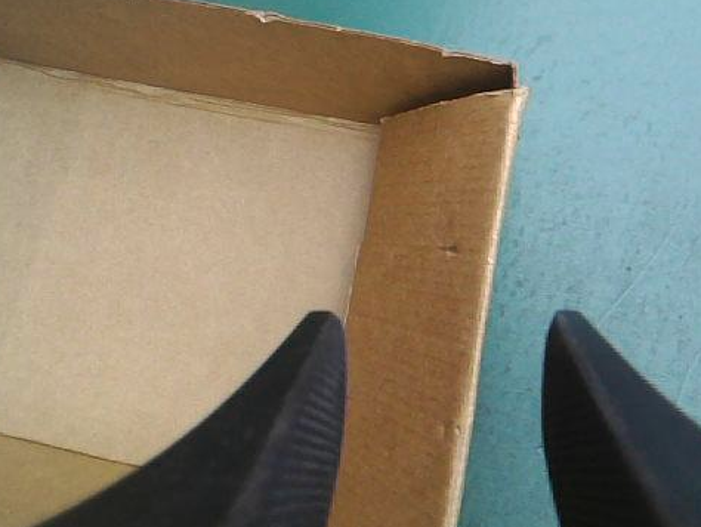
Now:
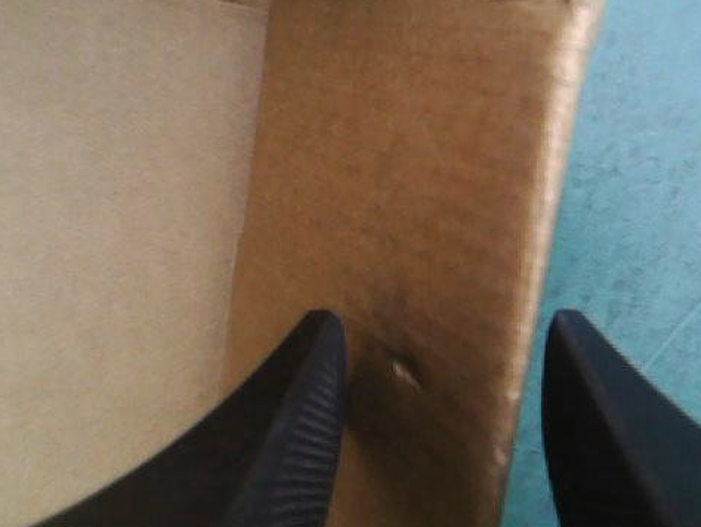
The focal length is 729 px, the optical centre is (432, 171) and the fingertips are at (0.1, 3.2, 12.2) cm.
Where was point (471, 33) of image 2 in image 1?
[473, 116]
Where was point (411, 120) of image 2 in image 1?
[442, 170]
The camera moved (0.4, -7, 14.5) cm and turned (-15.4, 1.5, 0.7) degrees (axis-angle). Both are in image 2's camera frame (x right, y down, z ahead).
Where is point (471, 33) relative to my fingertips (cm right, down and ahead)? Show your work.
Same point in image 1: (473, 116)
Lens distortion: small
With the camera's turn undone = (473, 116) rotated by (15.4, -1.5, -0.7) degrees = (454, -90)
Disparity in y = -90 - 33 = -123 px
Pixels from centre = -90 - 171 = -261 px
Depth = (focal length * move down - pixels from centre * move ahead) / disparity = (729 * (-7) - (-261) * 14.5) / (-123) = (-5103 - (-3784.5)) / (-123) = -1318.5 / (-123) = 10.7 cm
Right of the camera = (x - centre x) * depth / focal length = (471 - 432) * 10.7 / 729 = 0.6 cm
Down from the camera = (y - centre y) * depth / focal length = (33 - 171) * 10.7 / 729 = -2.0 cm
Offset = (right, down, depth) - fingertips = (0.6, -2.0, 10.7) - (0.1, 3.2, 12.2) = (0.5, -5.2, -1.5) cm
Between the fingers? no
